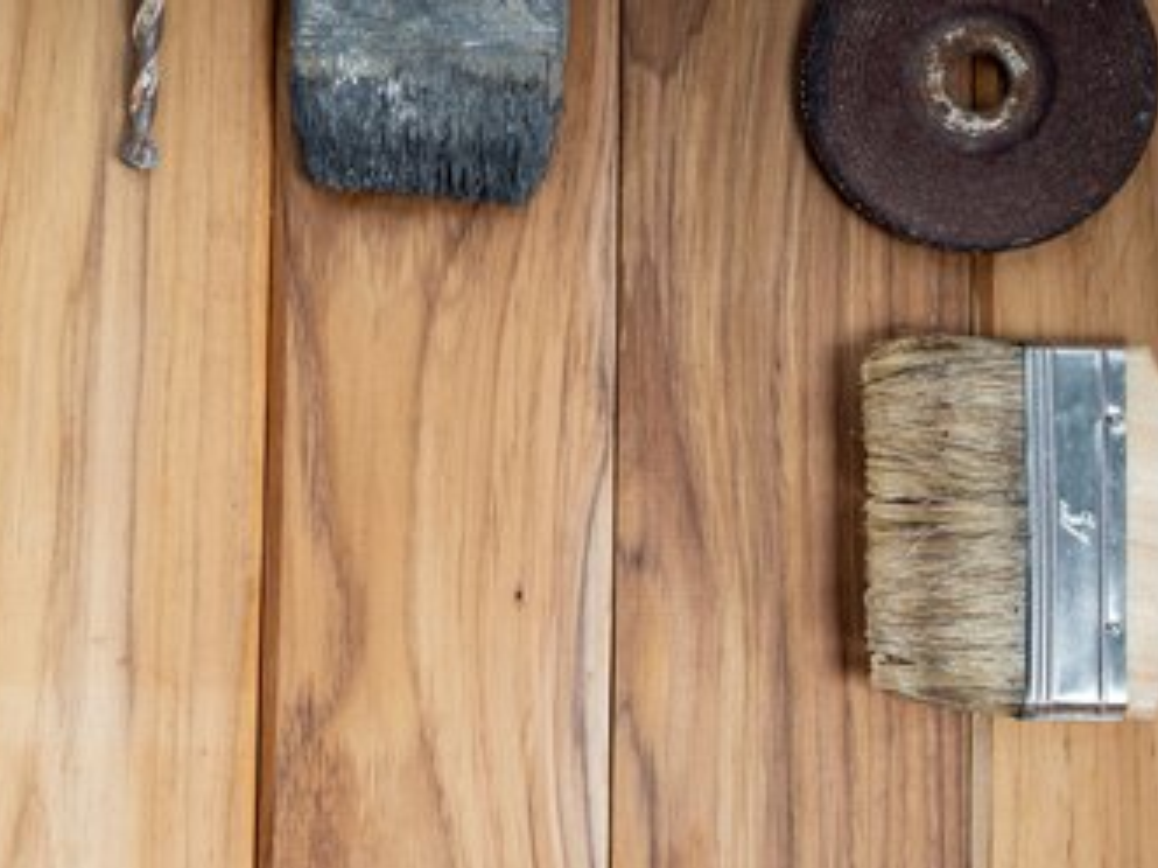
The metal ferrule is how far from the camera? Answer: roughly 36.3 inches
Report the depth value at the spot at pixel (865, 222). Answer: roughly 38.2 inches
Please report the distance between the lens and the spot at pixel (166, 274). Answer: roughly 37.9 inches
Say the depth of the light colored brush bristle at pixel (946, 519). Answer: roughly 36.6 inches
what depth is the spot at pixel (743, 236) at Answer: roughly 38.2 inches
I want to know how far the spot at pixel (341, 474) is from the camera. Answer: roughly 37.9 inches
